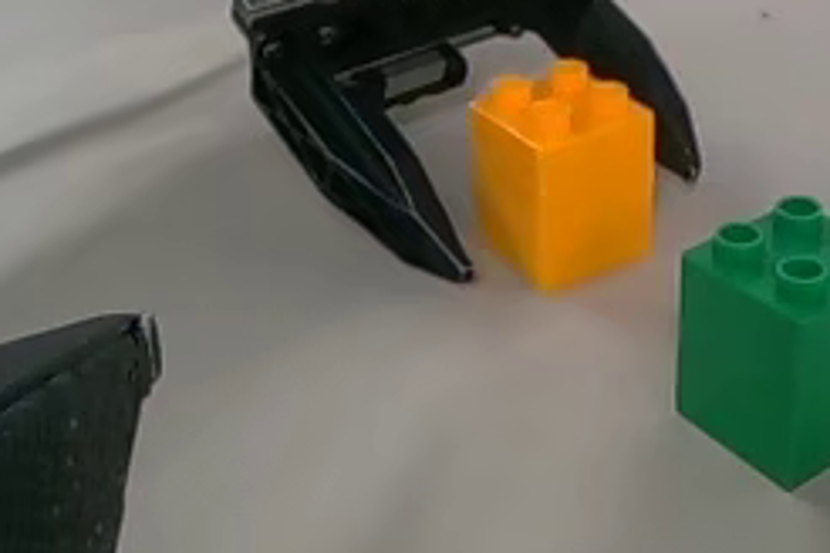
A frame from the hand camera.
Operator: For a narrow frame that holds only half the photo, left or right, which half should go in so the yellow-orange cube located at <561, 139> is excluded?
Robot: left
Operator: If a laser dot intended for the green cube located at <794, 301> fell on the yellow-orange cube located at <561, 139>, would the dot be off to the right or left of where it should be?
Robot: left
